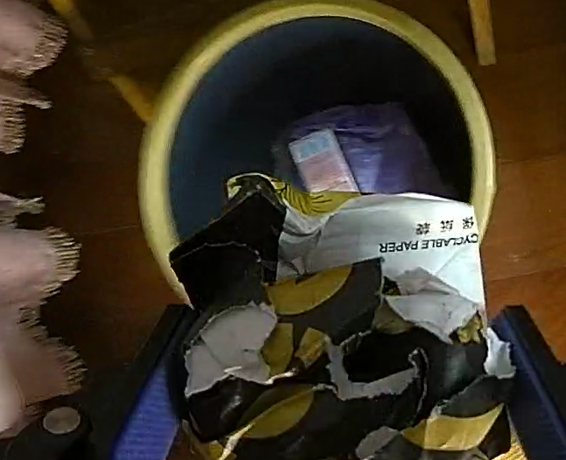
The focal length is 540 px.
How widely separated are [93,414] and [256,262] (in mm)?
49

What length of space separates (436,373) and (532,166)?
44.9 cm

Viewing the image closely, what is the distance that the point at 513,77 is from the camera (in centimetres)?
48.2

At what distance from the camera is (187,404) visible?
4.26 inches

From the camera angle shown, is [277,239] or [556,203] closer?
[277,239]

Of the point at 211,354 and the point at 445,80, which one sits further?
the point at 445,80

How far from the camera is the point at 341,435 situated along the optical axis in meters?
0.099

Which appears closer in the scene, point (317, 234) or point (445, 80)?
point (317, 234)

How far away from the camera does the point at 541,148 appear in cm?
47.7

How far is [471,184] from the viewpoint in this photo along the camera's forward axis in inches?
12.11

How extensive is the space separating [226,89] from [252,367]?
0.316 metres

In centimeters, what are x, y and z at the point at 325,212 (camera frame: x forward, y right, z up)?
(12.2, 1.0, 0.4)

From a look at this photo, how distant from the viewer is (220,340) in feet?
0.356

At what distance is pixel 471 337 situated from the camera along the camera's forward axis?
0.099 meters

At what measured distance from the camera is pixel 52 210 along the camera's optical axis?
68.9 centimetres

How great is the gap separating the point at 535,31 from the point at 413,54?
237 millimetres

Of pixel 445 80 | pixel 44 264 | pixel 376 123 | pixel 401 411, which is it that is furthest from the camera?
pixel 44 264

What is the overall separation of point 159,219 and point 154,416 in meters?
0.268

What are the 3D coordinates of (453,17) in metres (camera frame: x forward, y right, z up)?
(0.498, 0.172, 0.217)

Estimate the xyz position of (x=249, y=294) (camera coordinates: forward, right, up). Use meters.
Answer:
(0.113, -0.007, -0.014)

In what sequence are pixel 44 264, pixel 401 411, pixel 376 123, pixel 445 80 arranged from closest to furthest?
pixel 401 411
pixel 445 80
pixel 376 123
pixel 44 264

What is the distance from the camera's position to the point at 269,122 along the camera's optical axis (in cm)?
44.6

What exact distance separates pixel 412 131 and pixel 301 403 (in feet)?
1.083
